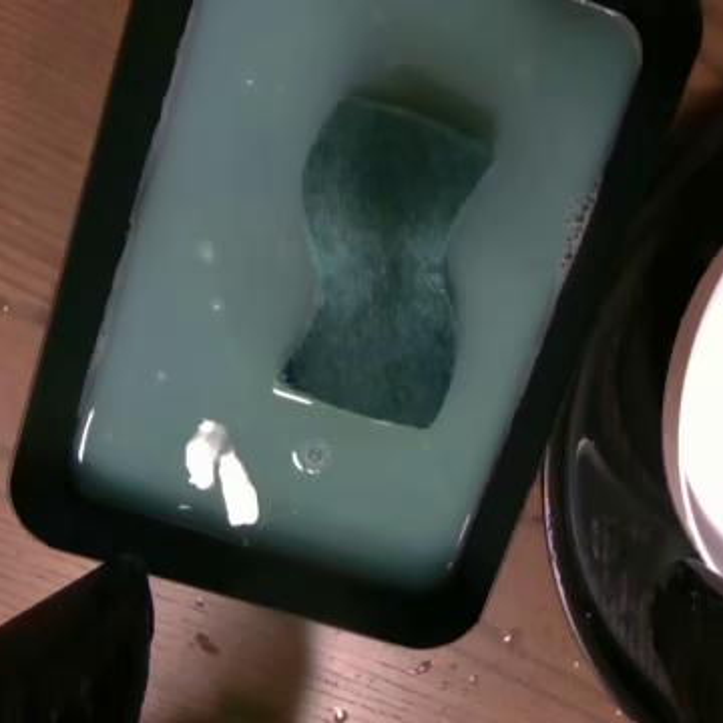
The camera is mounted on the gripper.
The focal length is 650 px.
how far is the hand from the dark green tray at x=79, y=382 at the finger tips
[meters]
0.220 m.
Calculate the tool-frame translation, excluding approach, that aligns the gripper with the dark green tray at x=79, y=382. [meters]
Left by 0.134 m, down by 0.053 m.
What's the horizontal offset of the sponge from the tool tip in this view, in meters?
Left by 0.008 m.
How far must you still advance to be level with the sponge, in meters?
0.167 m.
